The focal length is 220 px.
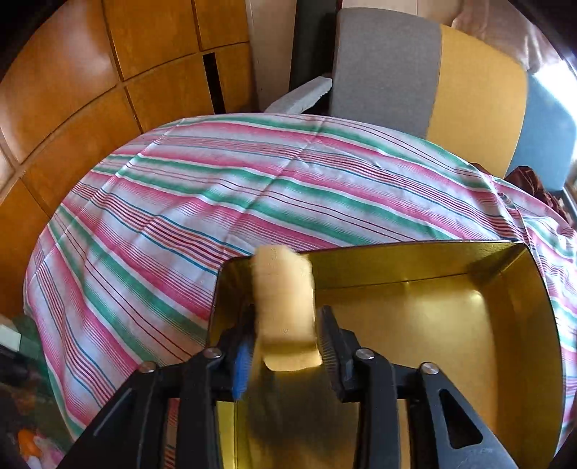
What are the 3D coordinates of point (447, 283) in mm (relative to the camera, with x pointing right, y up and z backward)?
(145, -28, -161)

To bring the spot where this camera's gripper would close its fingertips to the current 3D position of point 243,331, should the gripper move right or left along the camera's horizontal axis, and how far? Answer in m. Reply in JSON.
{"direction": "left", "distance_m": 0.018}

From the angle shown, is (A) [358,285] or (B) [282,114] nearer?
(A) [358,285]

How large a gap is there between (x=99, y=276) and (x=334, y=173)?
304mm

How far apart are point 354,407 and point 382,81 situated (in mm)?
868

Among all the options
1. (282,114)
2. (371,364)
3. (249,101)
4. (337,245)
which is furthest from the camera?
(249,101)

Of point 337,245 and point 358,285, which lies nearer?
point 358,285

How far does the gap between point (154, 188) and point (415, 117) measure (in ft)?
2.66

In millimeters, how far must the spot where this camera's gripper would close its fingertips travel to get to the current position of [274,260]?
37

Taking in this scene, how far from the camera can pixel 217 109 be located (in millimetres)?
819

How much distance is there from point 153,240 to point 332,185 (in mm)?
211

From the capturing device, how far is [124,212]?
250mm

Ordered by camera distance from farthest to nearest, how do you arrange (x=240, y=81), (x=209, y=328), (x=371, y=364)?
(x=240, y=81), (x=209, y=328), (x=371, y=364)

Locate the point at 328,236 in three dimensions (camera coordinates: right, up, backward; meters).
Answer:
(0.038, 0.014, -0.201)

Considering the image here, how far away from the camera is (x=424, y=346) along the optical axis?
0.445ft

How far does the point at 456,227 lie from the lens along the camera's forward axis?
0.20 meters

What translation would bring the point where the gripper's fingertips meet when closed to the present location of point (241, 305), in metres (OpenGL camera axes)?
(-0.031, -0.001, -0.014)

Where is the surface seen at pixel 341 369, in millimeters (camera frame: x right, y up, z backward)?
(19, -40, -67)

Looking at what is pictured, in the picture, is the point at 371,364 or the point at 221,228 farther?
the point at 221,228

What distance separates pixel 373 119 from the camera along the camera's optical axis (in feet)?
2.17

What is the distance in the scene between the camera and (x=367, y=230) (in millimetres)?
203

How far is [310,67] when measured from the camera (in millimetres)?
652

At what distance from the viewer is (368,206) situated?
0.719ft

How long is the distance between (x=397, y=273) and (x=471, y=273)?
96 mm

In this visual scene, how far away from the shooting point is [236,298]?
140 mm

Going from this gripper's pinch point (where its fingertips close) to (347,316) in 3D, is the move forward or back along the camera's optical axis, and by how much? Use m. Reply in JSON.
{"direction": "forward", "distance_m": 0.026}

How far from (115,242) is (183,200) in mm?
107
